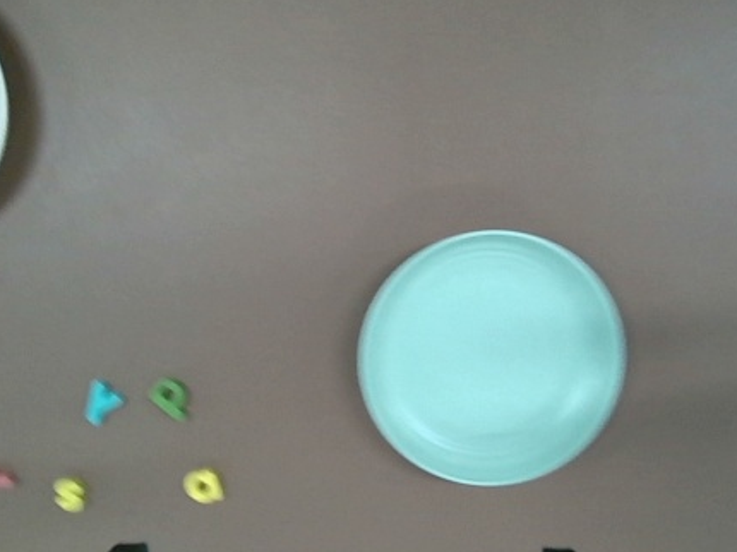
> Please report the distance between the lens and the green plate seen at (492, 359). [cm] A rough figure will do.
About 52 centimeters from the camera.
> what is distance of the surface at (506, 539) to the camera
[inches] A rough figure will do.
Roughly 21 inches.
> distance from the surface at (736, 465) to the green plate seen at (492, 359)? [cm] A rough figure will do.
My estimate is 22 centimeters.
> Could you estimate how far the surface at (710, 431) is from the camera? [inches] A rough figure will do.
I'd estimate 20 inches.
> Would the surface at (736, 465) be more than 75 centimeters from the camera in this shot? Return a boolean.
false
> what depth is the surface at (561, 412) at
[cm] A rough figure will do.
Depth: 51 centimeters.
